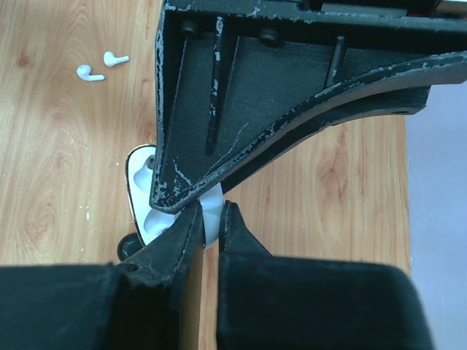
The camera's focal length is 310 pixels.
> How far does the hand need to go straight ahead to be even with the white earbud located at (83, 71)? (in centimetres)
about 25.8 centimetres
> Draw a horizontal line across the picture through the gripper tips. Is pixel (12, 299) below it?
yes
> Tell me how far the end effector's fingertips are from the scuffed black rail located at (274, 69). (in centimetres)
about 7.2 centimetres
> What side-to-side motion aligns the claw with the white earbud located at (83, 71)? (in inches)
left: 6.4 inches
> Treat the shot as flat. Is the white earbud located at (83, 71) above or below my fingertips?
above
